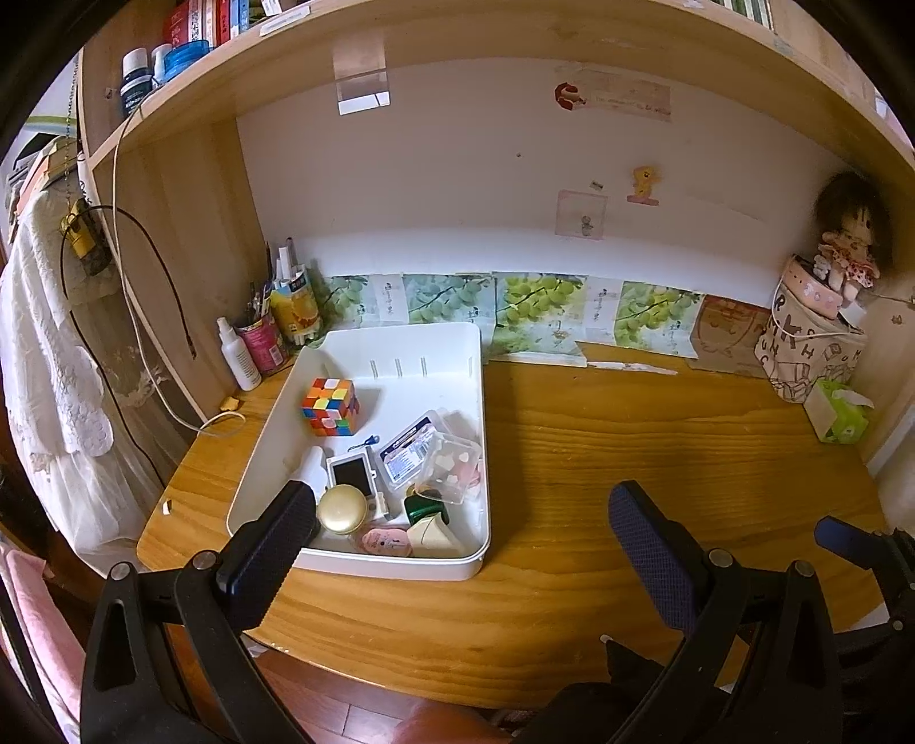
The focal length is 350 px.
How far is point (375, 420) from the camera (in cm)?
46.9
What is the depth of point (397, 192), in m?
0.483
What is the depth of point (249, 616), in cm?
6.2
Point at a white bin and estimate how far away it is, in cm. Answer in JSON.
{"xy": [405, 370], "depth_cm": 52.0}
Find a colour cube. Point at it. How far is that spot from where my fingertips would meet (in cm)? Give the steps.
Where the fingertips would meet: at (458, 474), depth ≈ 13.1 cm
Colour cube: at (329, 406), depth ≈ 41.8 cm
Forward = object depth - fingertip depth = 41.8 - 13.1 = 28.7 cm
Right of the fingertips ≈ -16.2 cm
Down from the fingertips ≈ -0.5 cm
Distance = √(forward² + right² + down²) = √(28.7² + (-16.2)² + (-0.5)²) = 33.0 cm
